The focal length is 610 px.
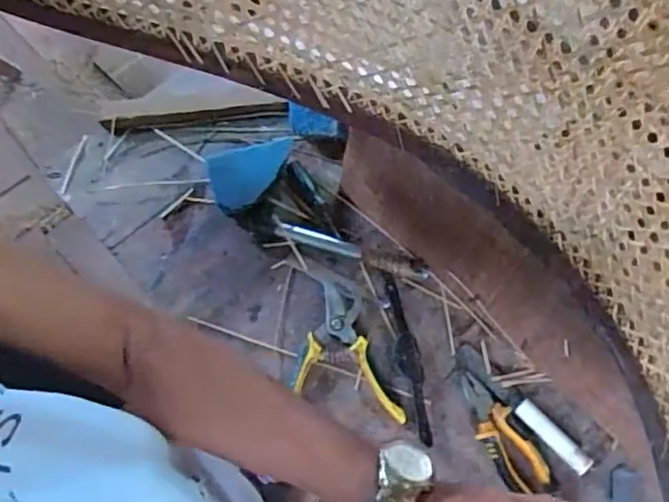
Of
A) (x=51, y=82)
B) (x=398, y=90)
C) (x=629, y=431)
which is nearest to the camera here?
(x=398, y=90)

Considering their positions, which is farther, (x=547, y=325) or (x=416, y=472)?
(x=547, y=325)

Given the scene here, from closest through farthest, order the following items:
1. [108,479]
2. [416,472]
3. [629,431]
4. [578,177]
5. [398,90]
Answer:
[108,479] < [416,472] < [578,177] < [398,90] < [629,431]

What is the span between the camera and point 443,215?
2.307 ft

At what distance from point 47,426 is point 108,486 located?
6.3cm

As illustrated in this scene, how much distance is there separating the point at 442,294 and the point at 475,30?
33.7 centimetres

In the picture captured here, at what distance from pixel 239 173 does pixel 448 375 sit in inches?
14.26

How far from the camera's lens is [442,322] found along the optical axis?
2.468 ft

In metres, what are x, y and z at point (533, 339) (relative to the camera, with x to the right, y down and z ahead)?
(0.226, 0.101, 0.690)

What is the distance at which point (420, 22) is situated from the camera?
21.71 inches

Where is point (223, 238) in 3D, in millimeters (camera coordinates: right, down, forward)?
(-146, -16, 816)

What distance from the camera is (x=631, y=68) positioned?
1.490ft

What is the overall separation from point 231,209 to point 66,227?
22.5 centimetres

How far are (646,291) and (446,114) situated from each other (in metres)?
0.248

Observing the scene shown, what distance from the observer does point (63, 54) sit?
1.857 meters

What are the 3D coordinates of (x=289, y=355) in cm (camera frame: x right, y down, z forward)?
(-5.5, 12.6, 74.4)

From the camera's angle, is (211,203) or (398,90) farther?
(211,203)

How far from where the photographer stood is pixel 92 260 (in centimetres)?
81.5

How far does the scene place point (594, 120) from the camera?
0.496 metres

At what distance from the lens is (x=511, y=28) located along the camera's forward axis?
0.506 m

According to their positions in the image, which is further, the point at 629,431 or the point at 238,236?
the point at 238,236

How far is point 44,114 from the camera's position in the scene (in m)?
1.862

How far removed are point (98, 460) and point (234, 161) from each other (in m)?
0.503
